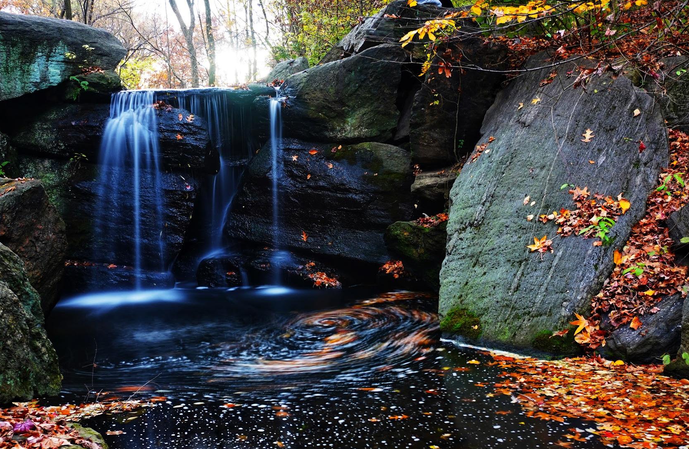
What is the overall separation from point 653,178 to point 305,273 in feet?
20.5

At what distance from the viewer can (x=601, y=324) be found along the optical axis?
5.24 meters

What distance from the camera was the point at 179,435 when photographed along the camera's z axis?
3.80 meters

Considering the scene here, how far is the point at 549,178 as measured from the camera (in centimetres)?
684

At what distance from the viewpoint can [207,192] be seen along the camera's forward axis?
11.2 meters

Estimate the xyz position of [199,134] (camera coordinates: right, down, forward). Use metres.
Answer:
(-3.17, -1.96, 10.39)

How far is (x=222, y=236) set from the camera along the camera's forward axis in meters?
11.1

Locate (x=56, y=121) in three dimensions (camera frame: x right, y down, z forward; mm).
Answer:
(-6361, -2274, 10417)

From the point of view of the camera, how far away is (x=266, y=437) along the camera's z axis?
147 inches

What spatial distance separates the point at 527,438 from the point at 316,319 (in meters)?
4.43

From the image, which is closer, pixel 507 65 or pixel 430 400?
pixel 430 400

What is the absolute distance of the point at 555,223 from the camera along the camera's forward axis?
20.8 ft

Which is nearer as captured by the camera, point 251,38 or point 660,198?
point 660,198

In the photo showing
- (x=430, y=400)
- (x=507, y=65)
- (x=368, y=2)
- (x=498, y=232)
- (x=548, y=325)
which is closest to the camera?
(x=430, y=400)

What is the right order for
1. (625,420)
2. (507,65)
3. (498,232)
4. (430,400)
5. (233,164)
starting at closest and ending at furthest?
1. (625,420)
2. (430,400)
3. (498,232)
4. (507,65)
5. (233,164)

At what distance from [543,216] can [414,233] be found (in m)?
2.76

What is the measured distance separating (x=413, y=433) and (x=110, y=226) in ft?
28.8

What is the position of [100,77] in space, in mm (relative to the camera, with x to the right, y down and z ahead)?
(-5502, -3314, 10641)

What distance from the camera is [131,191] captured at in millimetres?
10394

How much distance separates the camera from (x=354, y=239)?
9960 millimetres

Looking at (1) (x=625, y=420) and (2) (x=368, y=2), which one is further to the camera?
(2) (x=368, y=2)

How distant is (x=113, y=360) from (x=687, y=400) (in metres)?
6.23

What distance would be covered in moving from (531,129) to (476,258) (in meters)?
2.44
